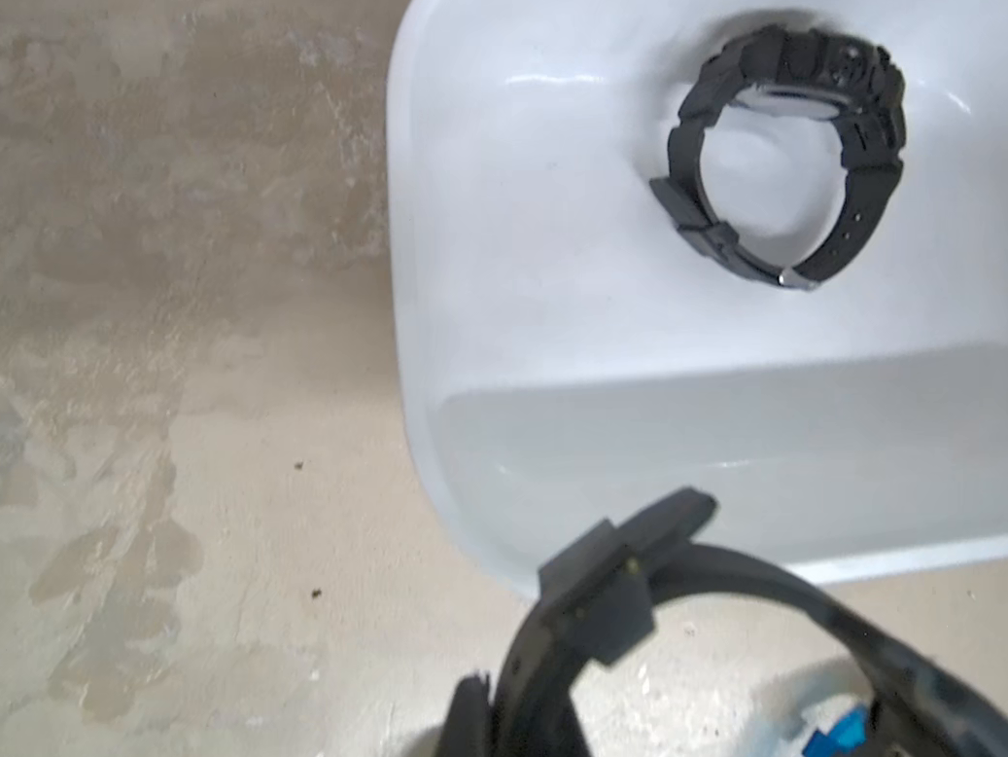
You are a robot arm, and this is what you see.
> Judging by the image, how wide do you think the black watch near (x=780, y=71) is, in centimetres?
8
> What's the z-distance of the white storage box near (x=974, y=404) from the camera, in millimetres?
249
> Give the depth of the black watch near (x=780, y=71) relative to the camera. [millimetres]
196
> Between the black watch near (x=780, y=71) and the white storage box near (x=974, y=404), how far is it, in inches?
6
